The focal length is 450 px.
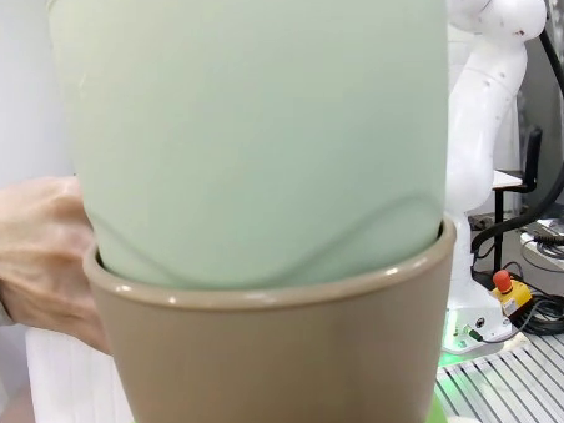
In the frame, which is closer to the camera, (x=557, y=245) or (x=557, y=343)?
(x=557, y=343)

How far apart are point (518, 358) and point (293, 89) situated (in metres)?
0.89

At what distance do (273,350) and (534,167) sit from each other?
2479mm

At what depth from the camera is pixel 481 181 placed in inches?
27.73

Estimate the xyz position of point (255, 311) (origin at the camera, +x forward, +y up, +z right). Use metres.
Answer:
(0.068, -0.015, -0.004)

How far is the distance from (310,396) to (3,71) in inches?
110.67

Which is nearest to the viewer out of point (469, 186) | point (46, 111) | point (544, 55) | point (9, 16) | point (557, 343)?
point (469, 186)

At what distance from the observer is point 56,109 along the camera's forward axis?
9.962 feet

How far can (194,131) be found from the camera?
66 mm

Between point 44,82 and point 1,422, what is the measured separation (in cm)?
290.9

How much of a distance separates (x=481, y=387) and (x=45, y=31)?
3.46m

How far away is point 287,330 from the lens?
68mm

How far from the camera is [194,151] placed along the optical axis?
6.7cm

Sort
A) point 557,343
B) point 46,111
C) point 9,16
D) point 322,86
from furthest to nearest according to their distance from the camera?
1. point 46,111
2. point 9,16
3. point 557,343
4. point 322,86

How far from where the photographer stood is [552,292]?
3.088 feet

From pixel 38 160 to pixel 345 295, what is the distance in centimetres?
300.2

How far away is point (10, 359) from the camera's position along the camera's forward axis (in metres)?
1.84

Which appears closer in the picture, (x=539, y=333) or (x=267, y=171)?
(x=267, y=171)

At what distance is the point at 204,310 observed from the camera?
68 mm

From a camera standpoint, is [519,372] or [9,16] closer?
[519,372]

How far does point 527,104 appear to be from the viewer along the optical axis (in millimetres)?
3544

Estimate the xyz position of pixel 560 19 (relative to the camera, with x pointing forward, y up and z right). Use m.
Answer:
(2.800, 1.504, 2.146)

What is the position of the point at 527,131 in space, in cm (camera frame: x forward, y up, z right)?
(362.6, 74.7, 219.8)
